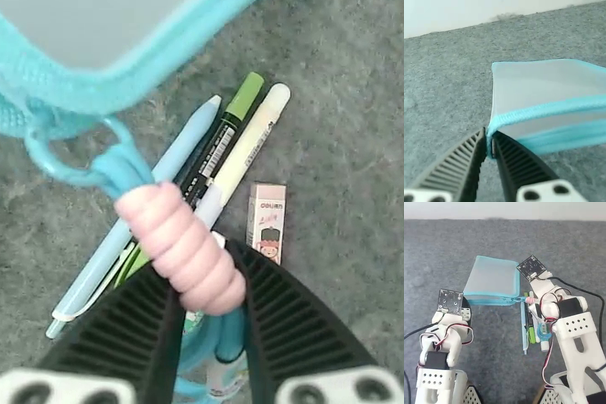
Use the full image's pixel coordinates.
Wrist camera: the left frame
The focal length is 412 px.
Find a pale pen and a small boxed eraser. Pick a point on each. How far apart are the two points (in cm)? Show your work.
Pale pen: at (253, 139), depth ~ 21.2 cm
Small boxed eraser: at (266, 220), depth ~ 21.5 cm
Offset across the image ~ 4.2 cm
Depth offset = 21.5 - 21.2 = 0.3 cm
Distance = sqrt(offset across the image**2 + depth offset**2) = sqrt(4.2**2 + 0.3**2) = 4.2 cm
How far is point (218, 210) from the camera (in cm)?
21.1
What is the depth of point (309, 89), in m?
0.227
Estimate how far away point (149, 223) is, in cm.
9.7
